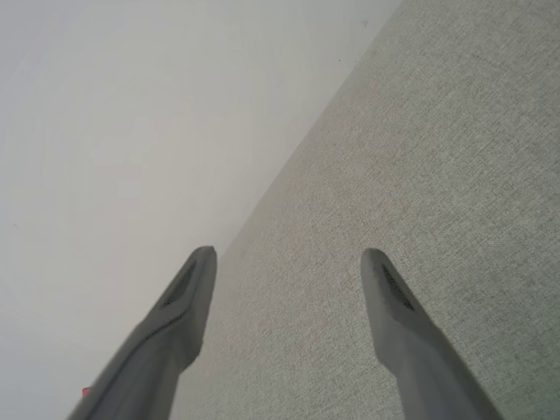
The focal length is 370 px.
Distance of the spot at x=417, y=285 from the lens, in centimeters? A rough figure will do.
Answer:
19cm.
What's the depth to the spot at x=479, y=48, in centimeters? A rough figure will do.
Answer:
22cm.
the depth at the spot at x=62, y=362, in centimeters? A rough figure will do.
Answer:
94cm.
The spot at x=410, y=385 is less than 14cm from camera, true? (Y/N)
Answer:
Y.
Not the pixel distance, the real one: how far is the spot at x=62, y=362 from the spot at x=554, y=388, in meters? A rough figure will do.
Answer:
1.09m.
